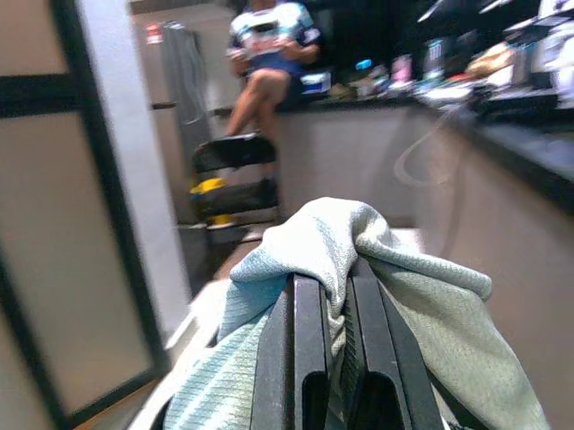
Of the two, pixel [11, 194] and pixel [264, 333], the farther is pixel [11, 194].
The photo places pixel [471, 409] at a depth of 101 millimeters.
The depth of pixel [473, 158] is 951 millimeters.
